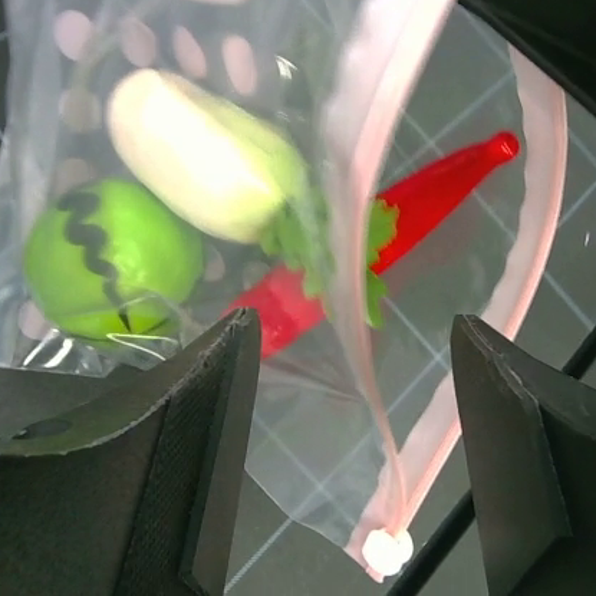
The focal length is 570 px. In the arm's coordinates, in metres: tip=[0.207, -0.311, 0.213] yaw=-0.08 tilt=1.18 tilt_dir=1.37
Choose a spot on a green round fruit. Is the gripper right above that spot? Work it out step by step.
Green round fruit: at (112, 259)
Spot straight below the gripper: (264, 378)
Offset right in the picture ≈ -0.078 m
Offset up in the picture ≈ 0.042 m
Picture right, in the arm's axes = (cos(yaw), sin(yaw)) = (cos(-0.08), sin(-0.08)) = (0.997, -0.080)
Picture up, in the arm's axes = (-sin(yaw), cos(yaw)) = (0.080, 0.997)
Move = offset right × picture right + offset up × picture up = -0.078 × (0.997, -0.080) + 0.042 × (0.080, 0.997) = (-0.074, 0.048) m
Goal = tip + move = (0.207, -0.311) + (-0.074, 0.048) = (0.133, -0.263) m
Distance to move = √((-0.074)² + 0.048²) = 0.088 m
Lined up (within 0.02 m)? 0.088 ≥ 0.02, so no
